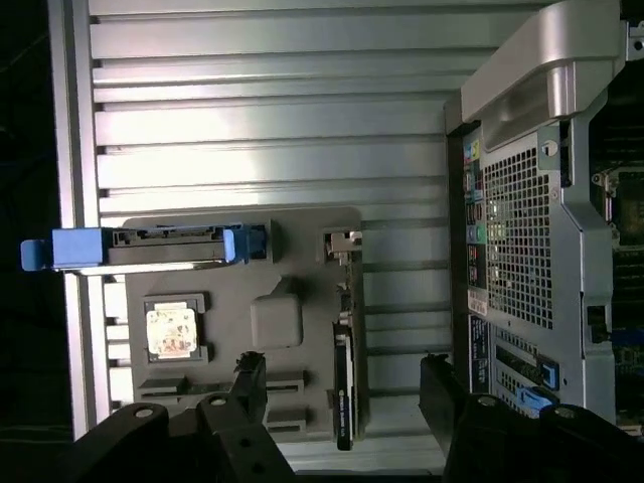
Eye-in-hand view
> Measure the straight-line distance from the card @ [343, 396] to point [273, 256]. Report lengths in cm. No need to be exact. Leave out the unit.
12
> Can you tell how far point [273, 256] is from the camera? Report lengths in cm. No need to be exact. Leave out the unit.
33
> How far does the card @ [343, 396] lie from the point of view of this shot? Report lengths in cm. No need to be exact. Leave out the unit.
29
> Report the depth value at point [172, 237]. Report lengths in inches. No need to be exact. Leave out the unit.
8
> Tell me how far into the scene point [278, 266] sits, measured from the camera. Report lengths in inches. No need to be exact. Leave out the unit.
14
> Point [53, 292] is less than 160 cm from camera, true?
yep
